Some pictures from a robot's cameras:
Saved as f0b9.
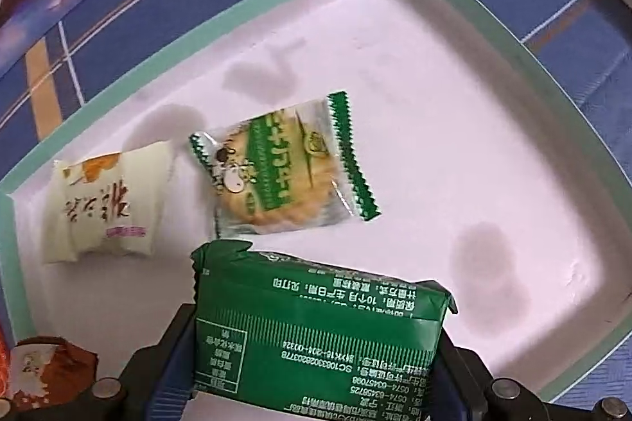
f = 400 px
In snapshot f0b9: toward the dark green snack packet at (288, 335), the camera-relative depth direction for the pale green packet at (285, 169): closer
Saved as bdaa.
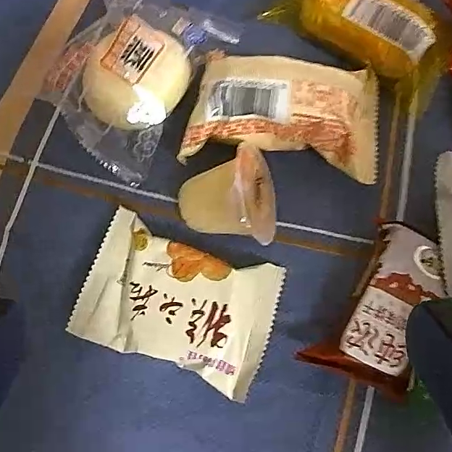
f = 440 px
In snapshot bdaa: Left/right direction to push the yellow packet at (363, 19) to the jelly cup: left.
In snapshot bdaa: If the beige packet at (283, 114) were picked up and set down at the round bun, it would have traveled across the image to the left.
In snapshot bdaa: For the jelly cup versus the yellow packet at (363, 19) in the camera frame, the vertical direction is down.
